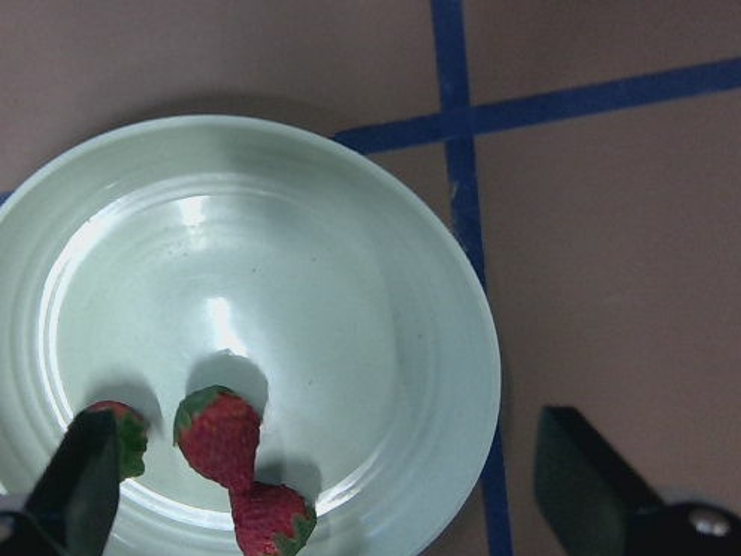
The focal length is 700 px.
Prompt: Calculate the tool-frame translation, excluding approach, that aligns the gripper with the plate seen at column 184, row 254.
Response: Left by 4.7 cm and up by 2.0 cm

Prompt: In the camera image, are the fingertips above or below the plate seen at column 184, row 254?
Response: Below

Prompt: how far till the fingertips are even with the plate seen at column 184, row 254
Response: 10.2 cm

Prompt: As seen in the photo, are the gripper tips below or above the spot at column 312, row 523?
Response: Above

